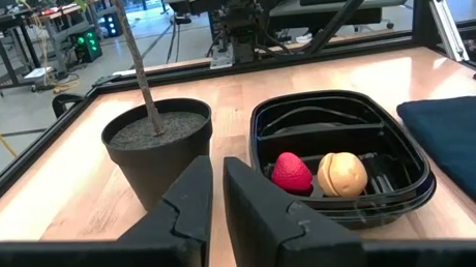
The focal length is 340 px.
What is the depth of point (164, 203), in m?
0.074
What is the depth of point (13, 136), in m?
3.169
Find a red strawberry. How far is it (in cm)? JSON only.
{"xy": [291, 174], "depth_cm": 34.2}
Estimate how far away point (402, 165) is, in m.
0.331
